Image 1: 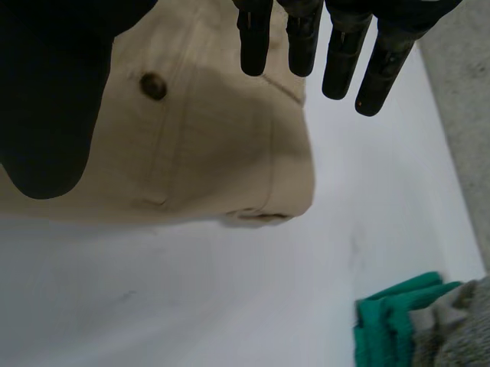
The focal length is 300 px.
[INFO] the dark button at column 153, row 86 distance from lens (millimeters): 185
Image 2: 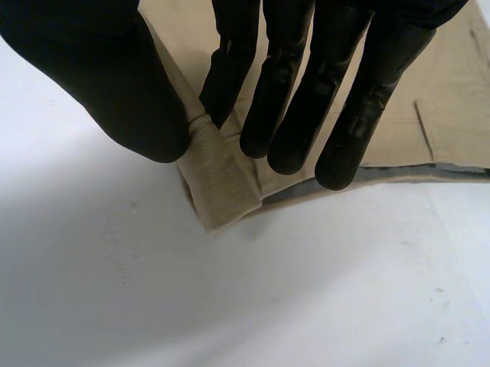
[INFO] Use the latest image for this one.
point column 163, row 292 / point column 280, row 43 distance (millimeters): 134
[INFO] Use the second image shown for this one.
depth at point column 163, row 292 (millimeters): 157
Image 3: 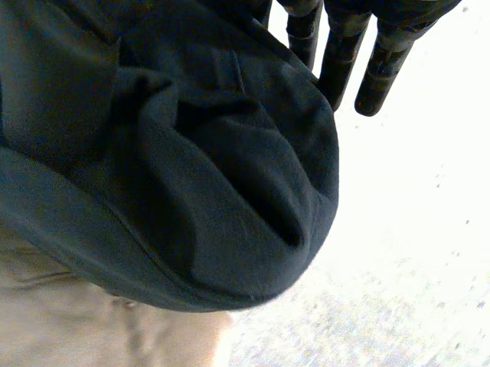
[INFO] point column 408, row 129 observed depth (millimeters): 609
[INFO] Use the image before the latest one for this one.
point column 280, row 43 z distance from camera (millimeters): 130
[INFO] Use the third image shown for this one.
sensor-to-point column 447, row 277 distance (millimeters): 624
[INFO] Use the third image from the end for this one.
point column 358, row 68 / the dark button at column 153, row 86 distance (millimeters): 289
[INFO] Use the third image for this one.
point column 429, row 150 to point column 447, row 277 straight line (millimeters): 269
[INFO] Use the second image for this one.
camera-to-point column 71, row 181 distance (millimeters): 156
